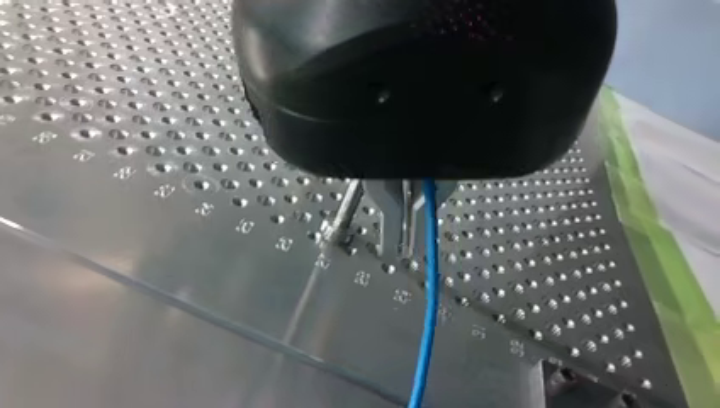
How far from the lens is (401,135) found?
3.36 inches

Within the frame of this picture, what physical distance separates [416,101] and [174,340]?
0.139 metres

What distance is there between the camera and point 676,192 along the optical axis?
1.677ft

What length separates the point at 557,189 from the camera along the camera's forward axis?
1.322ft

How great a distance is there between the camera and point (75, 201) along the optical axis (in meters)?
0.214

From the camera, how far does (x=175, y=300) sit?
19.4 cm

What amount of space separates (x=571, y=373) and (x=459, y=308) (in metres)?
0.056

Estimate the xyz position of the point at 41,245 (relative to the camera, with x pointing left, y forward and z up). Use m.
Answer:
(0.120, 0.191, -0.009)

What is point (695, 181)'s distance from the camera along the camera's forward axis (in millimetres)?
575

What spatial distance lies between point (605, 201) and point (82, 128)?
37.3 centimetres

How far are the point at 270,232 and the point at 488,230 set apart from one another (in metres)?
0.141

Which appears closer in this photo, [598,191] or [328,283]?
[328,283]

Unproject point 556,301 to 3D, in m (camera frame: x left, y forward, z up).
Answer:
(-0.104, 0.284, -0.045)

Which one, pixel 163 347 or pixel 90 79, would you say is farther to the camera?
pixel 90 79

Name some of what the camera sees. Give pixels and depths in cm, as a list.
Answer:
- thin metal post (340, 220): 25.2 cm

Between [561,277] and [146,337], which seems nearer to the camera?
[146,337]

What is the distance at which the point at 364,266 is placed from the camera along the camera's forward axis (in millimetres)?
248

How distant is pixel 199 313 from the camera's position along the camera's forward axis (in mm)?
193
